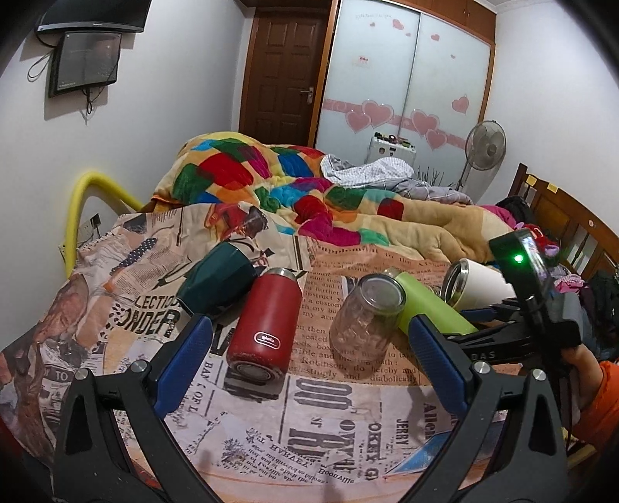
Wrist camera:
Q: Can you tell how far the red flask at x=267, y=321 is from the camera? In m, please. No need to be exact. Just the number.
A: 0.21
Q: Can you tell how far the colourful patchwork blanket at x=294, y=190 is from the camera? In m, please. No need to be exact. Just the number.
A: 0.78
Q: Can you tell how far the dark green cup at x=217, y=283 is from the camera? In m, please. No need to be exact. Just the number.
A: 0.24
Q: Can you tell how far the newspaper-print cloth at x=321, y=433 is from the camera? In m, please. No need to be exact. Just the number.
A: 0.17
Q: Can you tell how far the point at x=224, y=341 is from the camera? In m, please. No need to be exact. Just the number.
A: 0.25
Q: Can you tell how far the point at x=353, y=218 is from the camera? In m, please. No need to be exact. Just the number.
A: 0.69
